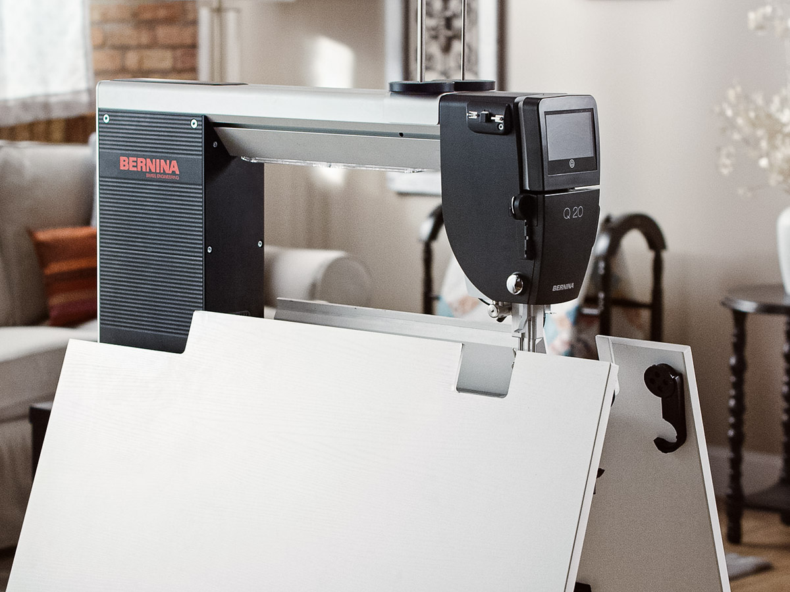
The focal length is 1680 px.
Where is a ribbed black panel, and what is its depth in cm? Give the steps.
Pixel: (149, 231)
Endpoints: (149, 345), (151, 113)
Size in the image = √((151 - 149)² + (345 - 113)²) = 232 px
Real size ≈ 40.0 cm
Depth = focal length · real size / size in the image = 1680 · 40.0 / 232 = 289.7 cm
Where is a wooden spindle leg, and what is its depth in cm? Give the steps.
Pixel: (735, 427)
Endpoints: (734, 542), (738, 310)
Size in the image = √((738 - 734)² + (542 - 310)²) = 232 px
Real size ≈ 62.2 cm
Depth = focal length · real size / size in the image = 1680 · 62.2 / 232 = 450.4 cm
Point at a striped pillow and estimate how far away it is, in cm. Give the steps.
Pixel: (68, 272)
Endpoints: (63, 228), (74, 324)
Size in the image = √((74 - 63)² + (324 - 228)²) = 97 px
Real size ≈ 28.1 cm
Depth = focal length · real size / size in the image = 1680 · 28.1 / 97 = 486.7 cm
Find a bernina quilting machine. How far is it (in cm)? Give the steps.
Pixel: (250, 127)
Endpoints: (100, 202), (598, 178)
Size in the image = √((598 - 100)² + (202 - 178)²) = 499 px
Real size ≈ 81.9 cm
Depth = focal length · real size / size in the image = 1680 · 81.9 / 499 = 275.7 cm
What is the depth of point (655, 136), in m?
4.93
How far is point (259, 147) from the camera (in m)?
2.81
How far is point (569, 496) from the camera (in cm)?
245.0
